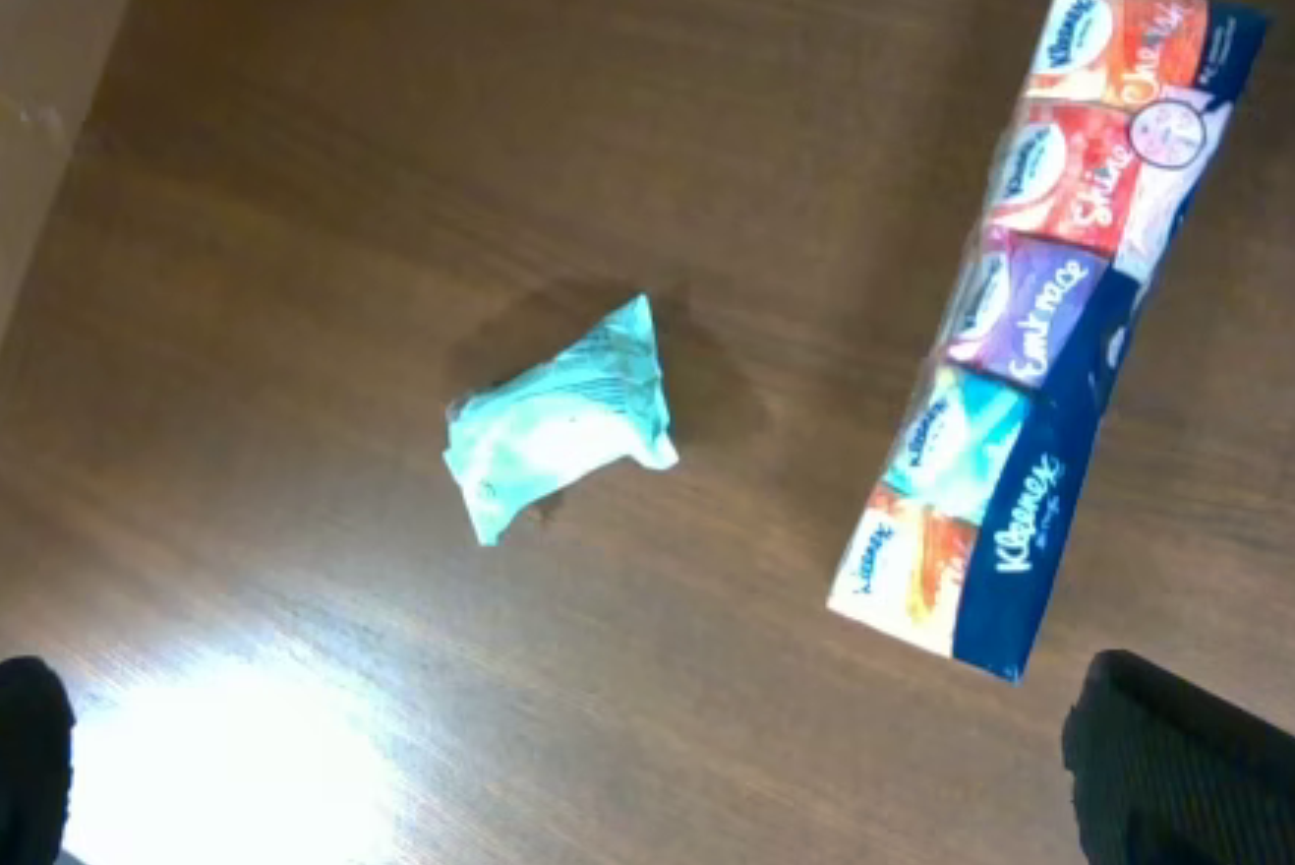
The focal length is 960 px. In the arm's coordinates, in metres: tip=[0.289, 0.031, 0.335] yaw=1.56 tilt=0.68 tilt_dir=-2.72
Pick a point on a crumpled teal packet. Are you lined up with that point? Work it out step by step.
Crumpled teal packet: at (561, 417)
Where the gripper would land if it went straight down: (841, 569)
Offset right in the image ≈ -0.121 m
Offset up in the image ≈ 0.062 m
Image right, in the arm's axes = (cos(yaw), sin(yaw)) = (cos(1.56), sin(1.56)) = (0.011, 1.000)
Image up, in the arm's axes = (-sin(yaw), cos(yaw)) = (-1.000, 0.011)
Move = offset right · image right + offset up · image up = -0.121 · (0.011, 1.000) + 0.062 · (-1.000, 0.011) = (-0.063, -0.120) m
Goal = tip + move = (0.289, 0.031) + (-0.063, -0.120) = (0.226, -0.089) m
Distance to move = √((-0.063)² + (-0.120)²) = 0.136 m
Lined up (within 0.02 m)? 0.136 ≥ 0.02, so no
